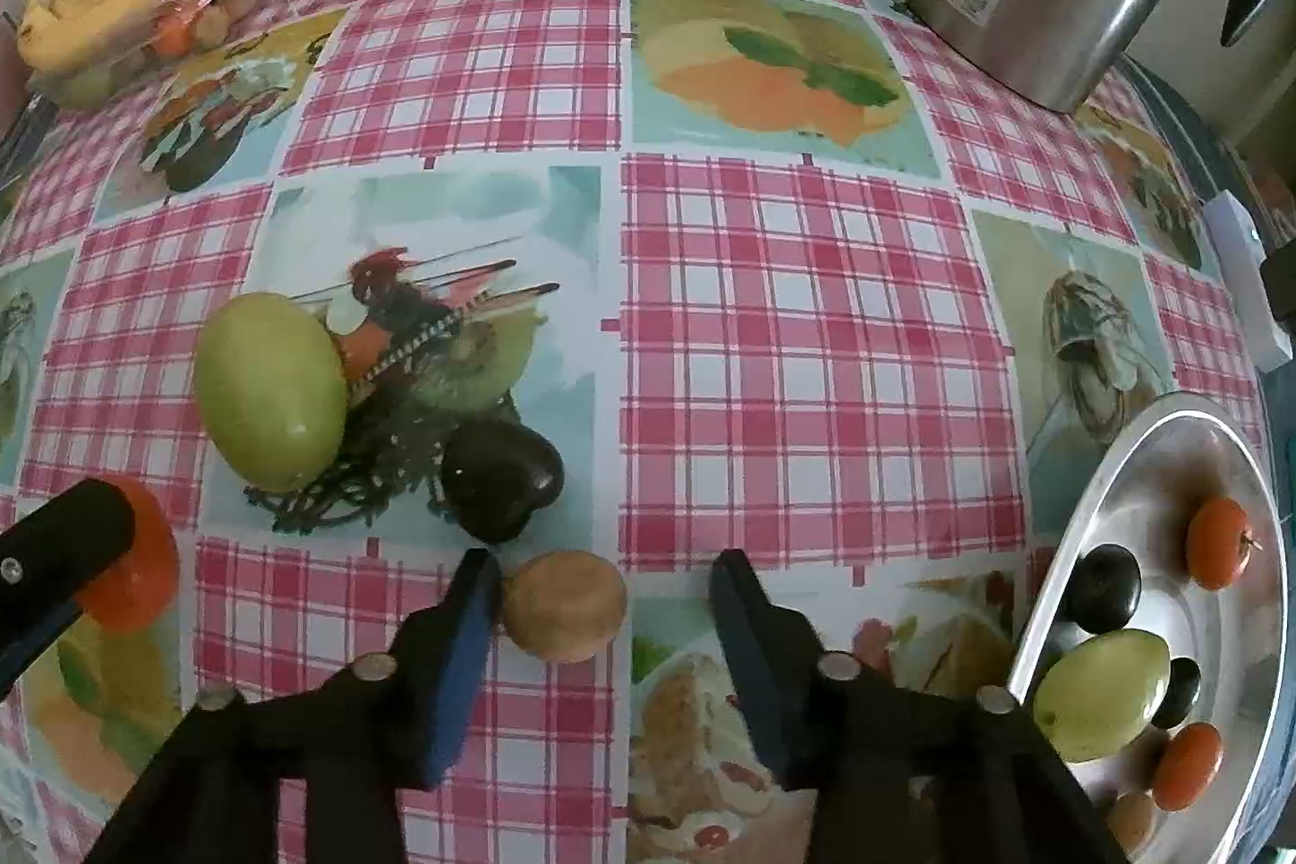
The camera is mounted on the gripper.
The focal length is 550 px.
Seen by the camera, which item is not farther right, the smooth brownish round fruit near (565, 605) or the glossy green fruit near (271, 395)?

the glossy green fruit

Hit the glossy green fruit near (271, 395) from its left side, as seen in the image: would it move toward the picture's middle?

yes

